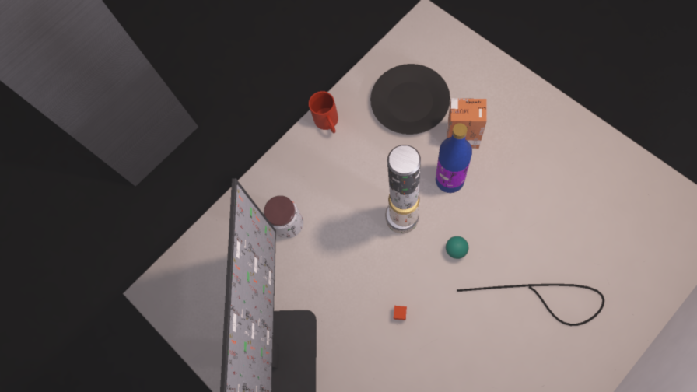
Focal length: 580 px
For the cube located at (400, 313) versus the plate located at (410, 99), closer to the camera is the cube.
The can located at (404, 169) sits 1.1 metres from the camera.
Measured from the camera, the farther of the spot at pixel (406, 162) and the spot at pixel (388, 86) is the spot at pixel (388, 86).
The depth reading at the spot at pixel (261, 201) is 1.6 metres.
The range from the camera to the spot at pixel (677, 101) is 2.5 metres.
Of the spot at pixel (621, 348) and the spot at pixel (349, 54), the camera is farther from the spot at pixel (349, 54).
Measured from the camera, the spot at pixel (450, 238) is 1.4 metres away.
